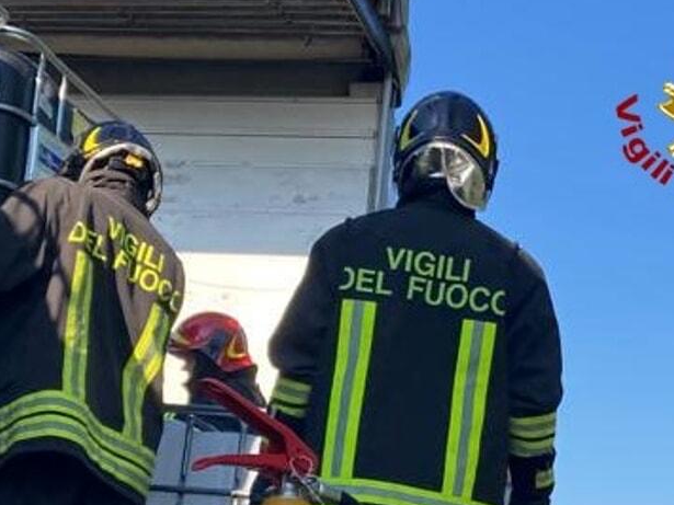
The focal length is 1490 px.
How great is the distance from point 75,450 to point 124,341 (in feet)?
1.67

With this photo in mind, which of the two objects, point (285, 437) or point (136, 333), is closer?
point (285, 437)

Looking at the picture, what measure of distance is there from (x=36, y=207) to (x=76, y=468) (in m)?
0.71

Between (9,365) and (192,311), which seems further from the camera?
(192,311)

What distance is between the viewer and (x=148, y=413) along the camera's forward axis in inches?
169

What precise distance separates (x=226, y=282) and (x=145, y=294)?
208 centimetres

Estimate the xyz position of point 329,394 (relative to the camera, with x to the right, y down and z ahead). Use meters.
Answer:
(-0.02, 0.38, 3.95)

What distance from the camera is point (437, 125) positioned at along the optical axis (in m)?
4.16

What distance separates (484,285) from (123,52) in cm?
332

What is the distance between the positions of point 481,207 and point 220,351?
6.46 feet

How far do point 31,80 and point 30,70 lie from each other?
0.05 meters

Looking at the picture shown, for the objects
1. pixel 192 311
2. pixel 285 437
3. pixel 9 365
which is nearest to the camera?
pixel 285 437

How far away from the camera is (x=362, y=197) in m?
6.34

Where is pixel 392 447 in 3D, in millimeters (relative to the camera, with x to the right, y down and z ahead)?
(142, 499, 3812)

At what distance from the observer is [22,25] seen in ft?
22.6

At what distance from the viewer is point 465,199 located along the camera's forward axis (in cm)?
415

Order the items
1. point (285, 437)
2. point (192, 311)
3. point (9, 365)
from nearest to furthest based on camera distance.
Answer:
point (285, 437)
point (9, 365)
point (192, 311)

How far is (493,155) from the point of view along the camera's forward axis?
14.0 feet

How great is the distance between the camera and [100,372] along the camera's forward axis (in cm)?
402

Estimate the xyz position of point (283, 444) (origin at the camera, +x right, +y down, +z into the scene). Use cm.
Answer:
(-12, 43, 330)

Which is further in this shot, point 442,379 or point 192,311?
point 192,311

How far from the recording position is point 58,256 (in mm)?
3996

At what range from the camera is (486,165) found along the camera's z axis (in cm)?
422
